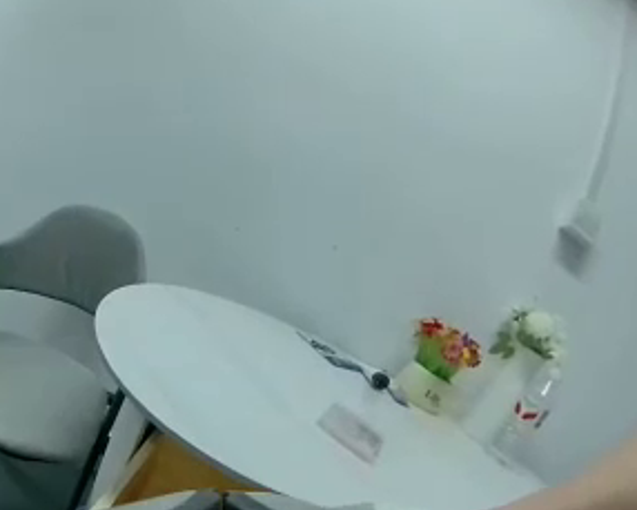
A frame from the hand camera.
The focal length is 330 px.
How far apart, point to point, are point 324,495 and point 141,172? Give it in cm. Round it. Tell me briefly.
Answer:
approx 92cm
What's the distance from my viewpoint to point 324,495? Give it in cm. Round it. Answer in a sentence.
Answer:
That's 26cm.
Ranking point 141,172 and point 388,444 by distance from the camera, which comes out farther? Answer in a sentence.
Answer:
I think point 141,172.
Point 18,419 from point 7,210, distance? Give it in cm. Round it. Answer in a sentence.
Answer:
It's about 91cm.
